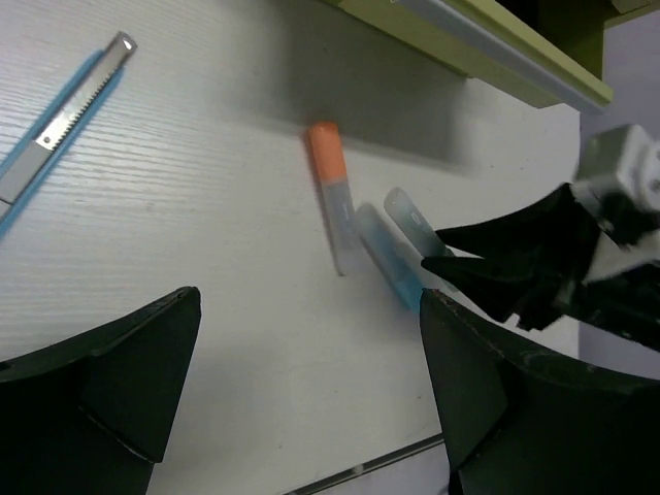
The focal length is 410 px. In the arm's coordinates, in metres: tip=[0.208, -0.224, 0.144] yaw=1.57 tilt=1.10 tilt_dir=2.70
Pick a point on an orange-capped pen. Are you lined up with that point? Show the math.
Orange-capped pen: at (324, 133)
Going straight down, the gripper lands at: (178, 286)
Gap right in the image ~ 0.097 m
Gap up in the image ~ 0.111 m
Image right, in the arm's axes = (cos(yaw), sin(yaw)) = (cos(1.57), sin(1.57)) = (0.001, 1.000)
Image up, in the arm's axes = (-sin(yaw), cos(yaw)) = (-1.000, 0.001)
Move = gap right * image right + gap up * image up = 0.097 * (0.001, 1.000) + 0.111 * (-1.000, 0.001) = (-0.111, 0.097) m
New position = tip + move = (0.208, -0.224) + (-0.111, 0.097) = (0.097, -0.127) m
Length of the move = sqrt((-0.111)**2 + 0.097**2) = 0.147 m
Lined up (within 0.02 m)? 0.147 >= 0.02, so no
